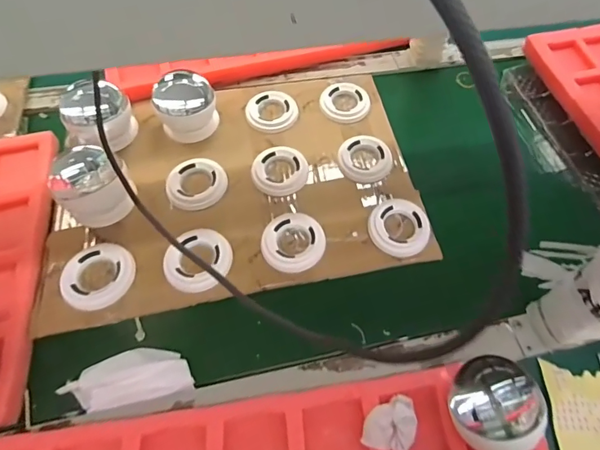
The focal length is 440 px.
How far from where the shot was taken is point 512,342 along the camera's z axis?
46.0cm

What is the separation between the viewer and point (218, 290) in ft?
1.63

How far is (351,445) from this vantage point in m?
0.41

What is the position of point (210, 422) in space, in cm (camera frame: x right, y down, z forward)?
(-7.5, 16.8, 41.7)

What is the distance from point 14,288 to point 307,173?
33.7 cm

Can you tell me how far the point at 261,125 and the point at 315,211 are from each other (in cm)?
15.6

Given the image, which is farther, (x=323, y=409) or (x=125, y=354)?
(x=125, y=354)

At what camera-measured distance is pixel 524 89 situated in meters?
0.64

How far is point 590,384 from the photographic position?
0.44 metres

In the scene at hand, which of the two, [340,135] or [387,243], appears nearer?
[387,243]

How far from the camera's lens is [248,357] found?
47.3cm

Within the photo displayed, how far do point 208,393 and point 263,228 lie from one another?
17.8cm

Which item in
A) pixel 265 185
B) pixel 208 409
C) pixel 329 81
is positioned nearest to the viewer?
pixel 208 409

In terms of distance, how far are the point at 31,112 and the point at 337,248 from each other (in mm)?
461

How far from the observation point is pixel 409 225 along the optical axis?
0.51 metres

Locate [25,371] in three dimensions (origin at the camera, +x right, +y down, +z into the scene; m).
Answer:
(-0.259, 0.136, 0.470)

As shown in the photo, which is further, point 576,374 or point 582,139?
point 582,139

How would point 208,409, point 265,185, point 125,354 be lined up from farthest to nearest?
point 265,185 > point 125,354 > point 208,409

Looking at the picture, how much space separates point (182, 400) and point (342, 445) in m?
0.15

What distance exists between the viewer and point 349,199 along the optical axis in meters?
0.54

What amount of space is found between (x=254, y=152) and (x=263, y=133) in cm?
3.2

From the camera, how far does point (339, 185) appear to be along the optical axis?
0.55 meters

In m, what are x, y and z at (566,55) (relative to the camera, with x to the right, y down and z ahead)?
(0.416, -0.264, 0.616)
